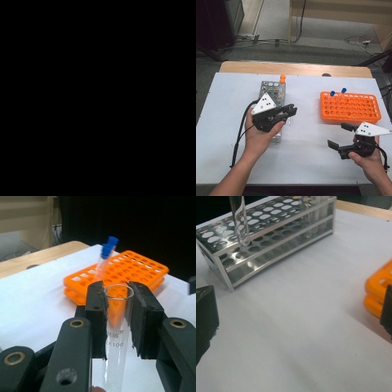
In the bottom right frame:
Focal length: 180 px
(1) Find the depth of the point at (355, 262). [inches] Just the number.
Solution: 11.9
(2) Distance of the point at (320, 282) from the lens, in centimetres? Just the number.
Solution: 27.7
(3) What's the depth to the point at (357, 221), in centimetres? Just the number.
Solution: 40.2
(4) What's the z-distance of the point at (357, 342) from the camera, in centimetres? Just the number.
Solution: 20.2
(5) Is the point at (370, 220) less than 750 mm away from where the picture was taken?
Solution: yes
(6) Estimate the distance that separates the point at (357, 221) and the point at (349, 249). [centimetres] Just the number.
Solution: 11.5
